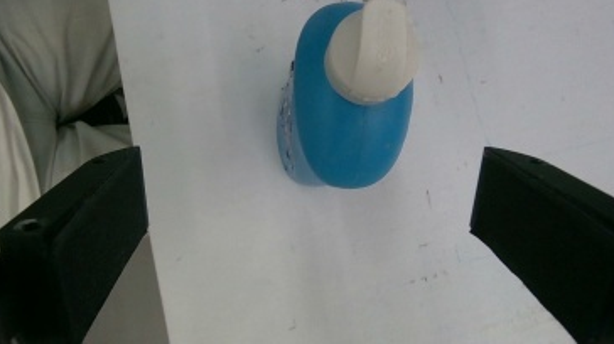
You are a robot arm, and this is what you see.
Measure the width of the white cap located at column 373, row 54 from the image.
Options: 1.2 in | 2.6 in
1.2 in
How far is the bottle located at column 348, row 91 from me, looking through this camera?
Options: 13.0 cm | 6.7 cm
13.0 cm
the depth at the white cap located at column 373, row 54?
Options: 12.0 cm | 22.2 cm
12.0 cm
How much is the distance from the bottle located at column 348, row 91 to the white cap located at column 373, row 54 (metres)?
0.016 m
